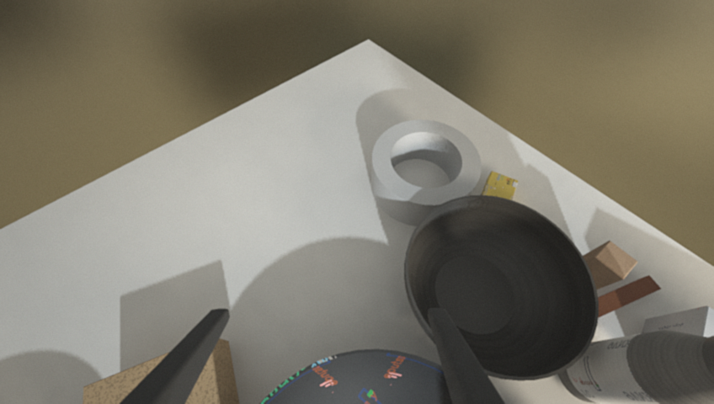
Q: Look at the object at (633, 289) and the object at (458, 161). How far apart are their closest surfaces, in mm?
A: 138 millimeters.
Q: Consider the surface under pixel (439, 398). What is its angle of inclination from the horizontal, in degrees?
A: 52 degrees.
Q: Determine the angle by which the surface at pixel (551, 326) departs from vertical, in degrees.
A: 36 degrees.
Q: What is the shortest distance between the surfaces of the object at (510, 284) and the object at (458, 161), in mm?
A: 5 millimeters.
